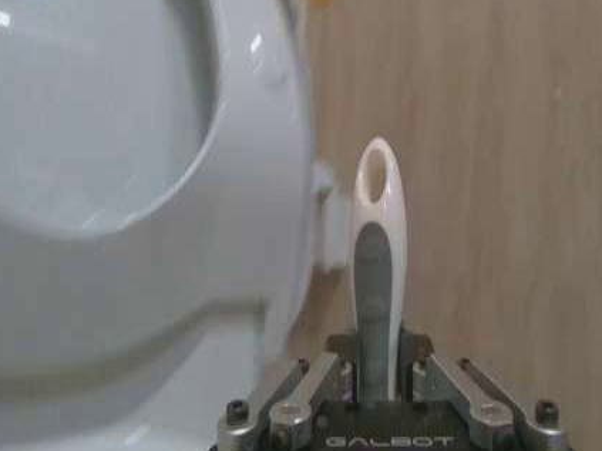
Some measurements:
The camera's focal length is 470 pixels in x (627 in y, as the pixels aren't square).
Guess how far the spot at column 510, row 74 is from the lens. 60 cm.
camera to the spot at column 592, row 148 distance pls 52 cm.
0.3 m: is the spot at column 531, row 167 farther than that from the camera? Yes.
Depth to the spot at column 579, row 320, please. 51 cm.
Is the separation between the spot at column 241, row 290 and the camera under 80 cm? Yes.
